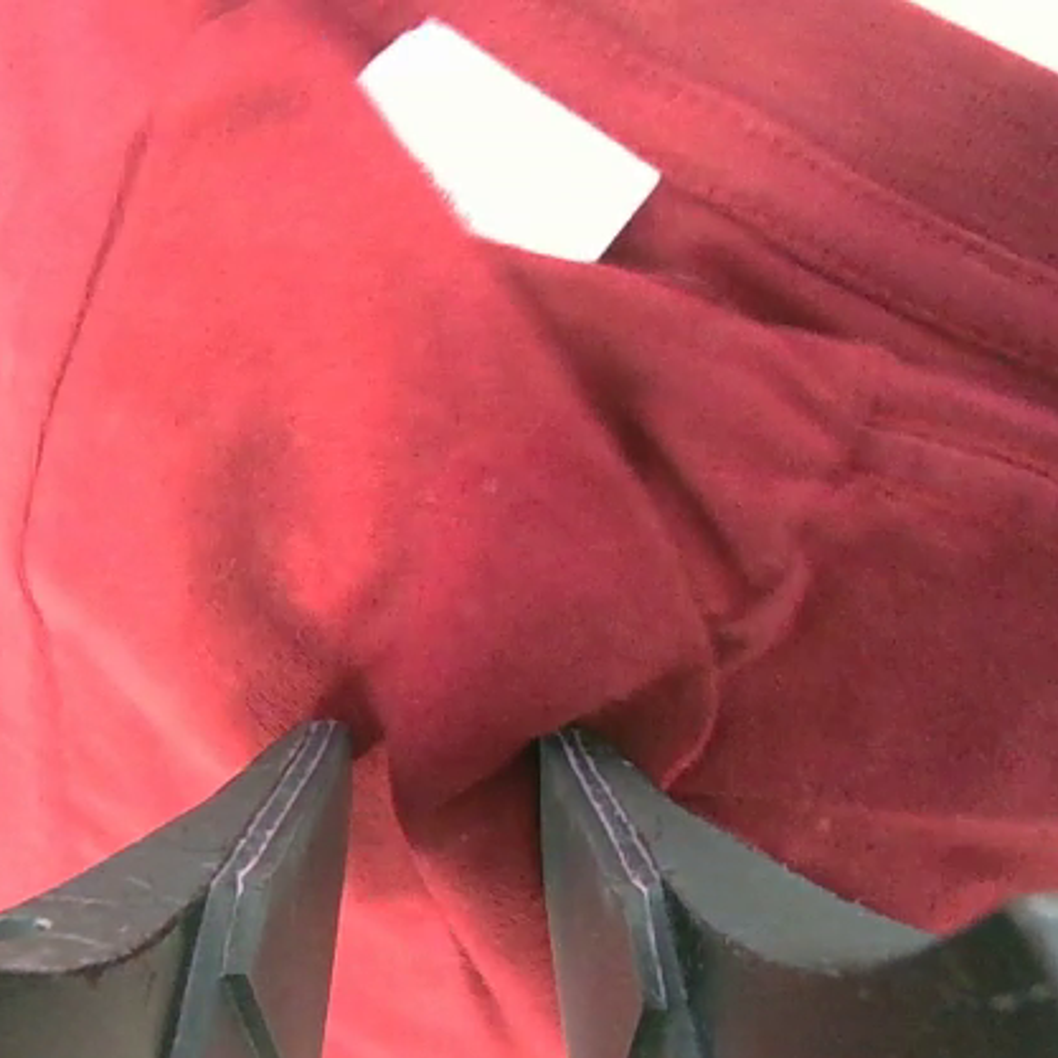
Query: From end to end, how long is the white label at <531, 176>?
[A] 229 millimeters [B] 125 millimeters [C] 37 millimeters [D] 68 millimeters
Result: [C] 37 millimeters
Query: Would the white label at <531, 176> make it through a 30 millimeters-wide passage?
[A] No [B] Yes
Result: [B] Yes
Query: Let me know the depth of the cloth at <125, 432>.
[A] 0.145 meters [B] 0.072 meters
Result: [A] 0.145 meters
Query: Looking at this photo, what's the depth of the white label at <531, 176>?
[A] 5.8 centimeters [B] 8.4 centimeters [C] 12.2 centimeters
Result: [C] 12.2 centimeters
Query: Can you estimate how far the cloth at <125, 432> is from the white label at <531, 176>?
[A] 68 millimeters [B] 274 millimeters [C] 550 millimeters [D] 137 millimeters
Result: [A] 68 millimeters
